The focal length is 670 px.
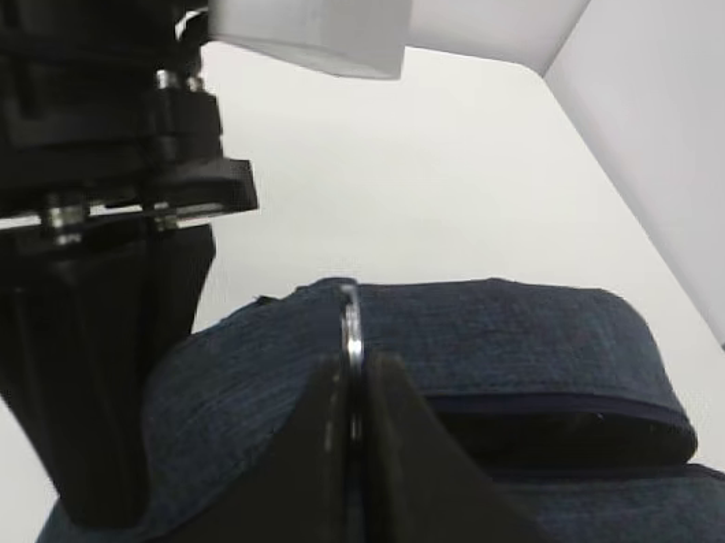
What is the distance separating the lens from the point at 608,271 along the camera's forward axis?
2.054ft

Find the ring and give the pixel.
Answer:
(352,318)

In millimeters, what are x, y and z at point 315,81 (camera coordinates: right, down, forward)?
(-49, -197, 692)

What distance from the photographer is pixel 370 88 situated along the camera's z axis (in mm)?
715

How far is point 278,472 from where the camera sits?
80 millimetres

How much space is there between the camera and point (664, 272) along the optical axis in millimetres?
652

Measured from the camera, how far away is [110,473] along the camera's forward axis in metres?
0.161

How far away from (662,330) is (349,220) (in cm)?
28.7

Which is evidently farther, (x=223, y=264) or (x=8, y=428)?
(x=223, y=264)

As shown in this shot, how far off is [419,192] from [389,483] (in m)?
0.550

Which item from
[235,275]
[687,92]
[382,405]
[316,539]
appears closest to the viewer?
[316,539]

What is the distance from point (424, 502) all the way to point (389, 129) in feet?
2.041

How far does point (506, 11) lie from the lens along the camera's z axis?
75.6cm

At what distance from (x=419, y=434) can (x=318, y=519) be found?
2.2 centimetres

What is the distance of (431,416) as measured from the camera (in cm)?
9.4

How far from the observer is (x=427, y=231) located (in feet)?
1.910

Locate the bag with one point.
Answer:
(497,342)

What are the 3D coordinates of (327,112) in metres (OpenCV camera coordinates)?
(-0.034, -0.157, 0.659)

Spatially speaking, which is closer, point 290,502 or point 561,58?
point 290,502
